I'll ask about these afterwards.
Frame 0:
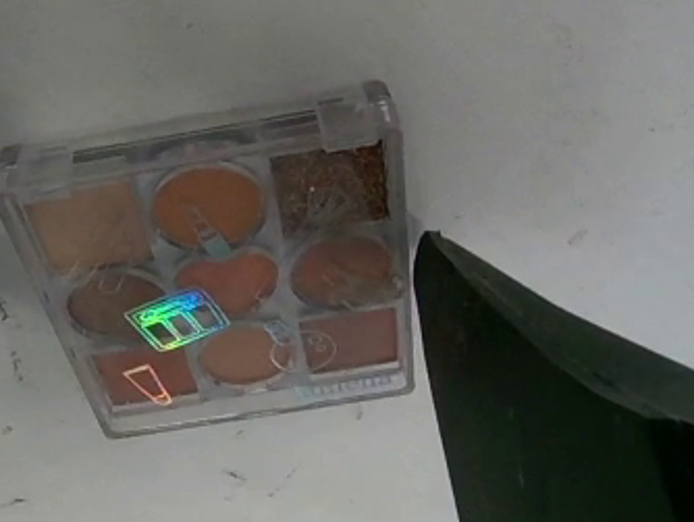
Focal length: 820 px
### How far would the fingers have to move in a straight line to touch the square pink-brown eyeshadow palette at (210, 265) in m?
0.004 m.

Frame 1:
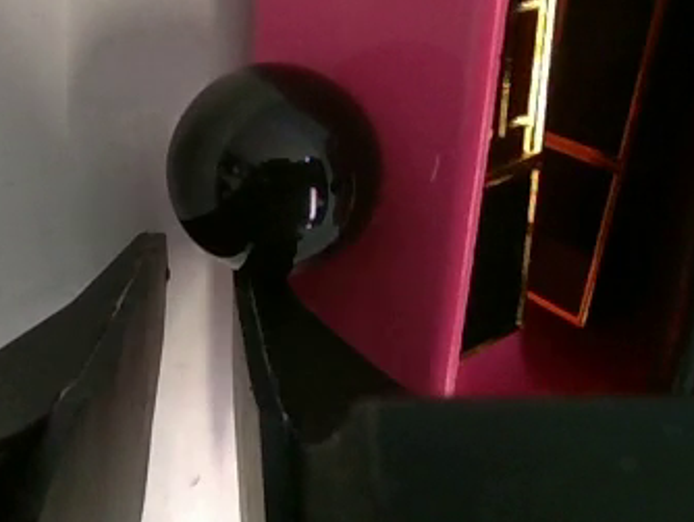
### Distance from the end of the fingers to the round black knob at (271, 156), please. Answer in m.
0.044 m.

